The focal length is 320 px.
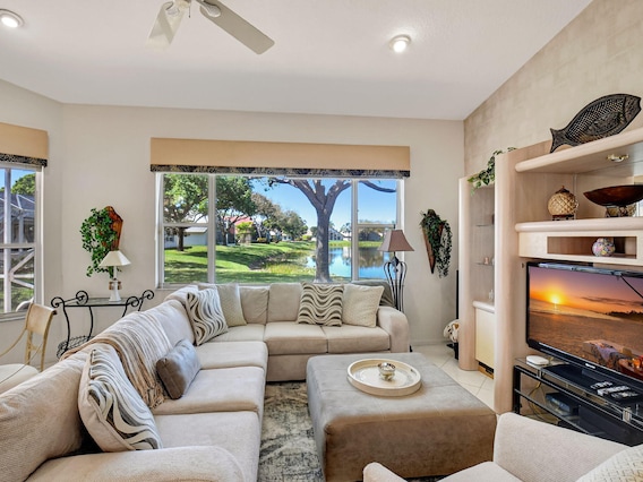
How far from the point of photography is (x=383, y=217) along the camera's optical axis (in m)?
4.17

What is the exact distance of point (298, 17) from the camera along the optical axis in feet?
7.98

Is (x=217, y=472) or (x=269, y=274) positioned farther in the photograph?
(x=269, y=274)

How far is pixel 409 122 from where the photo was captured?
4.03m

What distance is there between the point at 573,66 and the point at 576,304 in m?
2.00

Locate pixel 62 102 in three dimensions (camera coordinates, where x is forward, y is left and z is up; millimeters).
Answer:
(3387, 2839, 1520)

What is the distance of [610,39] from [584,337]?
7.14 feet

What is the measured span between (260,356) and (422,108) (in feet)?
10.6

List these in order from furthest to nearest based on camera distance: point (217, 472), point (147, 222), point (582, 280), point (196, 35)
point (147, 222), point (196, 35), point (582, 280), point (217, 472)

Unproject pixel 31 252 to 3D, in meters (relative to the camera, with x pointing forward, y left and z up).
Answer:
(3.29, 3.11, -0.13)

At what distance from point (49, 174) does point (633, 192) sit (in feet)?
16.3

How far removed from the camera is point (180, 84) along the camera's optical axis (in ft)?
10.5

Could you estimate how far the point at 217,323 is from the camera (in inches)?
114

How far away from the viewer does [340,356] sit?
8.21ft

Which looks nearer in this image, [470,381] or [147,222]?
[470,381]

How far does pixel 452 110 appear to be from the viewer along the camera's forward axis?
388 centimetres

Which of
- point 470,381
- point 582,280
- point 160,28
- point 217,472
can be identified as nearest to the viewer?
point 217,472

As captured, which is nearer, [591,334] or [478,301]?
[591,334]

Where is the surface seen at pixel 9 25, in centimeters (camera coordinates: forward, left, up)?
(232, 236, 163)

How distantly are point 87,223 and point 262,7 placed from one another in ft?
9.15

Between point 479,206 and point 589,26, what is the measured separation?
63.1 inches

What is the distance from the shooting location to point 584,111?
2.07 m

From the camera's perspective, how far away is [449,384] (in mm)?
2055
